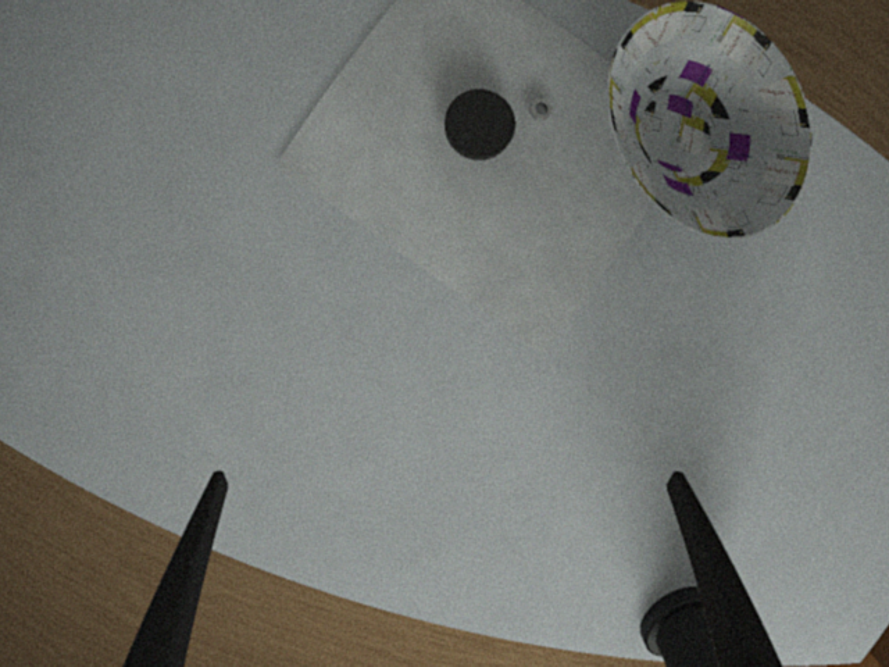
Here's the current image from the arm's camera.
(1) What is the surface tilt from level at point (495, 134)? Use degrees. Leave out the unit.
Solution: 0
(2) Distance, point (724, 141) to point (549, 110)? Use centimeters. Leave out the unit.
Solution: 15
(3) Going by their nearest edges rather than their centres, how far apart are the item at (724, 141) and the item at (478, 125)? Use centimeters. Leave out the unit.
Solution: 8
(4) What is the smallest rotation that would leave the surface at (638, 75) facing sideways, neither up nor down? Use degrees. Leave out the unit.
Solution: 35
